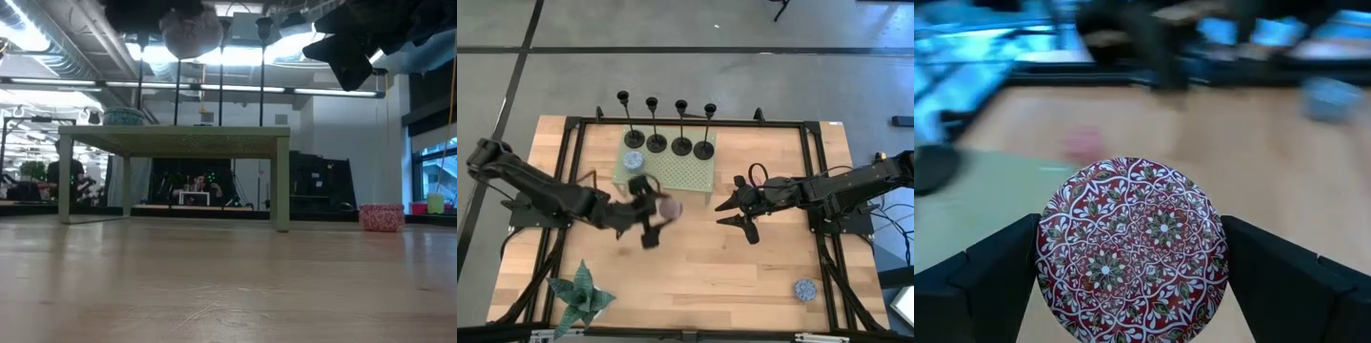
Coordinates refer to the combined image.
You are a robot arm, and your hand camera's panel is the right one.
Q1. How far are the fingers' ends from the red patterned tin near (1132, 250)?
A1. 2 cm

